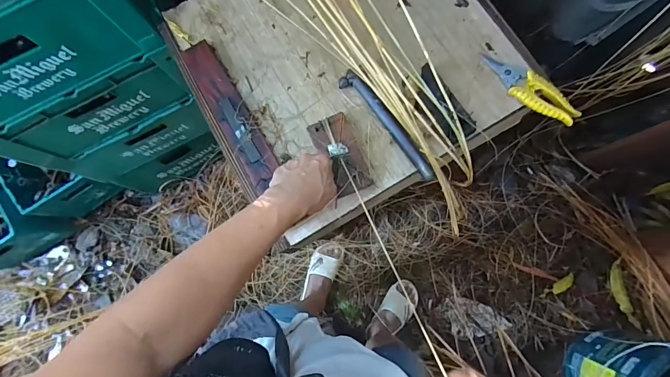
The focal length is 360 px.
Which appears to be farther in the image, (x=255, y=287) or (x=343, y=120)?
(x=255, y=287)

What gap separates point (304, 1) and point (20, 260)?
1.45 metres

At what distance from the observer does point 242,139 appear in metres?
0.57

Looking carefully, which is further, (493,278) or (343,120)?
(493,278)

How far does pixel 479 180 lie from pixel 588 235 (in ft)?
1.29

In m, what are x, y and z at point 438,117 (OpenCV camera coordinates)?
(0.152, -0.104, 0.519)

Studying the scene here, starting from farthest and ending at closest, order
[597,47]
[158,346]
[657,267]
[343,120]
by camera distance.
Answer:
[657,267] > [597,47] > [343,120] > [158,346]

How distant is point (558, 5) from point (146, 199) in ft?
5.15

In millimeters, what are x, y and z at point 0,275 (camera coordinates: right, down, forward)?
(-1300, 337, 1414)

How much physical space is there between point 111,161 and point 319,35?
757mm

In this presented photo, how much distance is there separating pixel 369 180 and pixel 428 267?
0.81 metres

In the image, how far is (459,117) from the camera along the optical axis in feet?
1.69

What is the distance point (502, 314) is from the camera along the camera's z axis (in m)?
1.20

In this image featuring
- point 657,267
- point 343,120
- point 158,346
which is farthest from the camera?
point 657,267

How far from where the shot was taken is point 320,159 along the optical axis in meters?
0.49

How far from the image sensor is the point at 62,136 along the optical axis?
0.85 metres

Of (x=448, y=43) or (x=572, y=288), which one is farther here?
(x=572, y=288)

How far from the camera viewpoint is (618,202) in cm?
117.5

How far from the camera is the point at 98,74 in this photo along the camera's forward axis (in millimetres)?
728

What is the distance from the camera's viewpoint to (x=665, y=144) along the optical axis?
104.3cm

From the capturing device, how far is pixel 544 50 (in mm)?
1318

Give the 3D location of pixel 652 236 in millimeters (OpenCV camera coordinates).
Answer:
(1125, 169, 1252)

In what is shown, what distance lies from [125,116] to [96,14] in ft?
1.02
